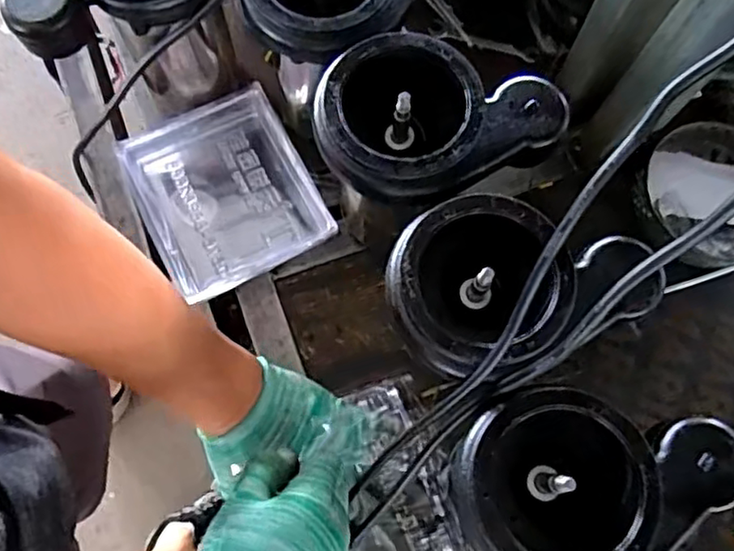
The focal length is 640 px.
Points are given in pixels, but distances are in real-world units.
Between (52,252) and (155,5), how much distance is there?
0.22m

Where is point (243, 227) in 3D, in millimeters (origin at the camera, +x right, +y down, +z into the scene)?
(-116, -45, 604)

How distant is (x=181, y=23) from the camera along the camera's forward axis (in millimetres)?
500

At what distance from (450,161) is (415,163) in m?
0.02

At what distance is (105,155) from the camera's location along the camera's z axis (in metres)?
0.62

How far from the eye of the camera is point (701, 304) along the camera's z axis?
1.924 feet

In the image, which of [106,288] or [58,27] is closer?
[106,288]

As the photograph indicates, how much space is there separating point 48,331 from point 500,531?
11.10 inches

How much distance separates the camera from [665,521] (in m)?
0.36

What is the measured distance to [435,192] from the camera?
0.43 m

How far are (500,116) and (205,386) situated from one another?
27.2 cm

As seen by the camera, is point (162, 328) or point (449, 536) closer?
point (162, 328)

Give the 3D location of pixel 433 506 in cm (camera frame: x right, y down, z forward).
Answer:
(5.3, 18.5, 51.4)

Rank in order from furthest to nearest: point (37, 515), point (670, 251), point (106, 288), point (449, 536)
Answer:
point (449, 536) > point (37, 515) > point (106, 288) > point (670, 251)

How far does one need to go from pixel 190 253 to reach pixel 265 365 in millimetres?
142

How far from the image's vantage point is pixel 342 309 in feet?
1.93

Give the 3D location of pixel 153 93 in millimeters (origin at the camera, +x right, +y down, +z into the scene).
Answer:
(-216, -184, 650)

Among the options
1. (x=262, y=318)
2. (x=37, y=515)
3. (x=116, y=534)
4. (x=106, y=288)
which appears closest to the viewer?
(x=106, y=288)

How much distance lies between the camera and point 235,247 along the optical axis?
1.954 ft

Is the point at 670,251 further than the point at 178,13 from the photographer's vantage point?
No

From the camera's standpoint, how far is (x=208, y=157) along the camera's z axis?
0.63 meters

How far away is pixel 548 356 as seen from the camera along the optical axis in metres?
0.36

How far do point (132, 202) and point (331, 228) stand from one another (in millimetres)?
198
